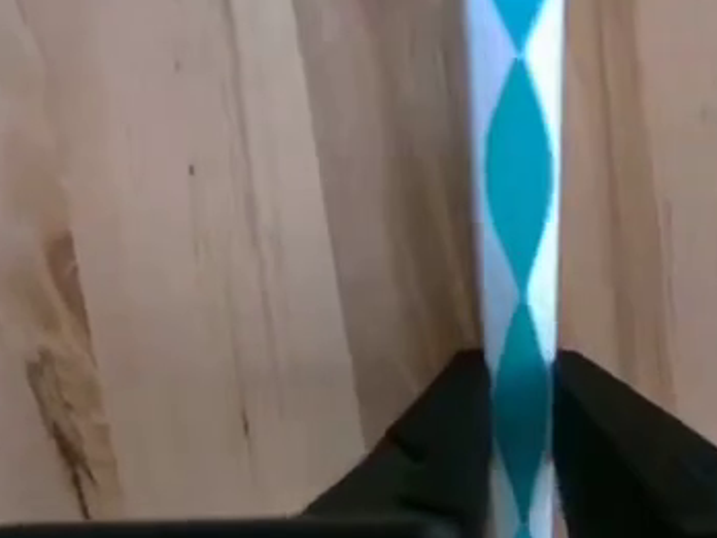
Q1. Distance of the point at x=559, y=56 relative to the point at x=23, y=466? In meters, please. Digits only.
A1. 0.102

Q2. For this image, determine the depth of the point at x=21, y=269. In meters, please. Digits only.
A2. 0.110

Q3. Is it the point at x=217, y=40 or the point at x=713, y=454 that's closer to the camera?
A3. point at x=713, y=454

